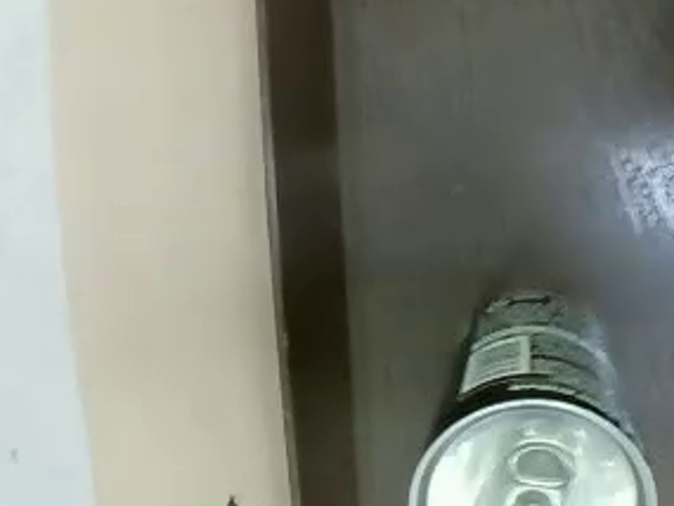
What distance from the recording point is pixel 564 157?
0.270 meters

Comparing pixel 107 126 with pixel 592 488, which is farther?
pixel 107 126

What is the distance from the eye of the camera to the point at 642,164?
26.6 cm

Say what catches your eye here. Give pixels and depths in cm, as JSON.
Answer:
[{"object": "brown tray", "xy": [370, 263], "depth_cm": 29.0}]

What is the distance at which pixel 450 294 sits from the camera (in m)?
0.286

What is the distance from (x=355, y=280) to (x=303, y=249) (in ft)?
0.080

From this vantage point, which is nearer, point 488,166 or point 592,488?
point 592,488

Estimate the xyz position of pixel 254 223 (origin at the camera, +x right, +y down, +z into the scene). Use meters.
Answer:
(-0.029, -0.010, 0.298)

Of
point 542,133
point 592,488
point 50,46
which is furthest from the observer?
point 50,46

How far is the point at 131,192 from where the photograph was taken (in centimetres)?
30.6

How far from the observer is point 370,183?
285mm

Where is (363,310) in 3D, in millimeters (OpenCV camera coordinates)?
(9, 20, 293)

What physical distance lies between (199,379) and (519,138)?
5.69 inches

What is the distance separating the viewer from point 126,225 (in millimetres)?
308

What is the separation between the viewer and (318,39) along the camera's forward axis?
274 mm

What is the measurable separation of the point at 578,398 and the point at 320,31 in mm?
156

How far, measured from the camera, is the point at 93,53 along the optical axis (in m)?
0.300

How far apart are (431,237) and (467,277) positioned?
18 mm
